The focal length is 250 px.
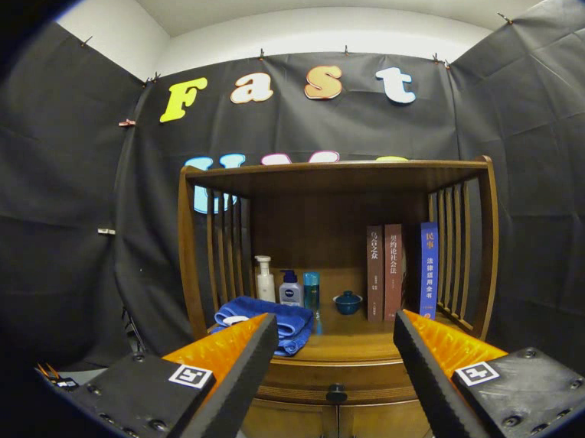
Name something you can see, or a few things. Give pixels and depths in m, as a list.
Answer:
- countertop (351,347): 0.417 m
- small dark knob (336,392): 0.348 m
- brown wooden cabinet (336,266): 0.706 m
- small teal lidded bowl (347,302): 0.578 m
- folded blue towel (295,321): 0.451 m

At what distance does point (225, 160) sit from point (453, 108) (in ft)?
4.036

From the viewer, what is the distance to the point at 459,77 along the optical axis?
3.179 feet

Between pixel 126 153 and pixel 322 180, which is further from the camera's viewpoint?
pixel 126 153

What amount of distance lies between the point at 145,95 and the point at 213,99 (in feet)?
1.940

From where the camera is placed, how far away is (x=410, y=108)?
1.064 meters

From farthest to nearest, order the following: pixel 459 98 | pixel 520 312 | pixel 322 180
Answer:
1. pixel 459 98
2. pixel 520 312
3. pixel 322 180

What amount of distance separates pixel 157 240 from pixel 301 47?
1.524 metres

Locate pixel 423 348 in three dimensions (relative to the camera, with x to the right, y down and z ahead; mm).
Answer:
(55, 68, 86)

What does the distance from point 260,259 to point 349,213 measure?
0.288 metres

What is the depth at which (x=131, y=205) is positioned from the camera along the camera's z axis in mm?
1178

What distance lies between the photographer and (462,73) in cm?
93.3

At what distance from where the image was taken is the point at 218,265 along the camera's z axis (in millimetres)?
548

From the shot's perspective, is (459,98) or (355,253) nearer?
(355,253)

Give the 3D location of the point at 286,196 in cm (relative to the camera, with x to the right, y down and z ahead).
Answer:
(-1.8, -7.5, 73.7)

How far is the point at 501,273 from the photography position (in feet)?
2.344

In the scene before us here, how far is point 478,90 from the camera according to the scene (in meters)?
0.844

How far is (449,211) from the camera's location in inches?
19.69
